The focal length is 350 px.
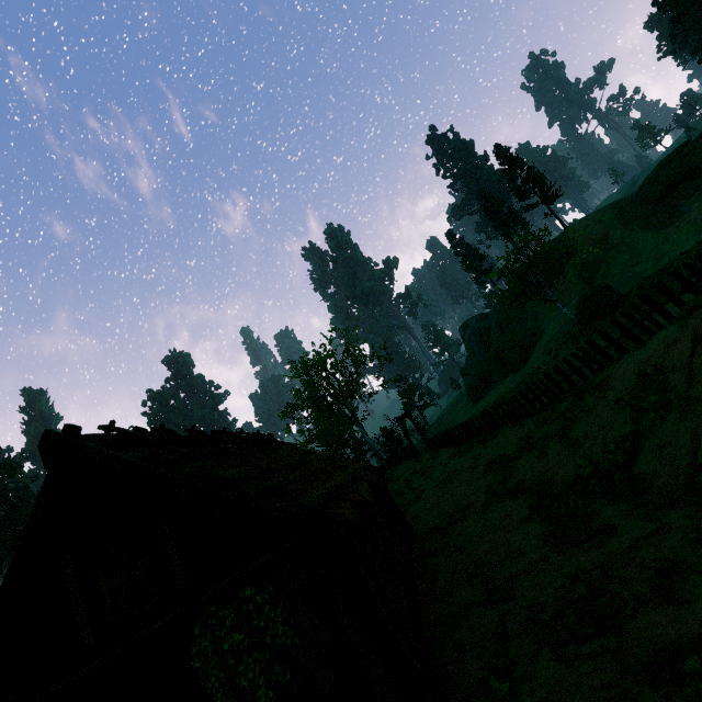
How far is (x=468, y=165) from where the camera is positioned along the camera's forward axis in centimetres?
7406

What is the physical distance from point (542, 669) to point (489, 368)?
146 ft

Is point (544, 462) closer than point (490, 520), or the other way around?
point (490, 520)

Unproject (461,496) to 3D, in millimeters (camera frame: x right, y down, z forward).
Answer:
(5467, 7207, 17406)

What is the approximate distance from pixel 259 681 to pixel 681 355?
12.0 m

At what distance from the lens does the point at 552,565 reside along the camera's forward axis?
8055 millimetres

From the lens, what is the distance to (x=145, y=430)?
9.48 metres

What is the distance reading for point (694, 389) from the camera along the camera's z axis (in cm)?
829

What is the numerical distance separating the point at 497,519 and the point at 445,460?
429 inches

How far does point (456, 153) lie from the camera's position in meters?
74.8

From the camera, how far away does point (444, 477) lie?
68.0ft

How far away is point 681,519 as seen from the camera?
7.04 m

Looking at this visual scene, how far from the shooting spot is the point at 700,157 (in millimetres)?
34375

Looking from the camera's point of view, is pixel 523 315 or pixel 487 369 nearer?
pixel 487 369

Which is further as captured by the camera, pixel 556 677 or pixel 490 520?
pixel 490 520

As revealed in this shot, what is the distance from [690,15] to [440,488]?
73.9 m

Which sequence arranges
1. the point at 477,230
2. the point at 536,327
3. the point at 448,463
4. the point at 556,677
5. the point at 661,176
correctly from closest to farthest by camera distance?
the point at 556,677 < the point at 448,463 < the point at 661,176 < the point at 536,327 < the point at 477,230

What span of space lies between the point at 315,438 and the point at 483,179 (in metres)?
65.5

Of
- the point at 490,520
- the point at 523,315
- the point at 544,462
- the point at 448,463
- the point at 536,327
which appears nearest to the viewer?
the point at 490,520

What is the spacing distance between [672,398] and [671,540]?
403 cm

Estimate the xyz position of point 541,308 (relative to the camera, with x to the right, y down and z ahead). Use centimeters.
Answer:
(2591, -575, 4778)

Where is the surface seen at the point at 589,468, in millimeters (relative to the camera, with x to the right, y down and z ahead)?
(7445, 3680, 10953)

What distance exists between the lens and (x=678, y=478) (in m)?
8.00
